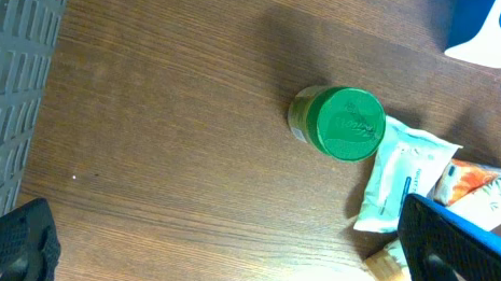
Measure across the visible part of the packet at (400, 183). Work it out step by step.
Actual size ≈ 12.3 cm
Edge pixels: (381, 231), (423, 131)
Size in pixels = √((423 − 381)² + (231 − 131)²) = 108 px
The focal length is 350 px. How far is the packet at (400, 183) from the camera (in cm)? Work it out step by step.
Depth = focal length × actual size / size in pixels = 350 × 12.3 / 108 = 39.9 cm
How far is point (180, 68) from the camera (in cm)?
36.9
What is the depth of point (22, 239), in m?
0.08
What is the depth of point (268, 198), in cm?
38.7
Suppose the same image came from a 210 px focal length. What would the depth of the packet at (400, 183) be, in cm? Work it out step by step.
Depth = focal length × actual size / size in pixels = 210 × 12.3 / 108 = 23.9 cm
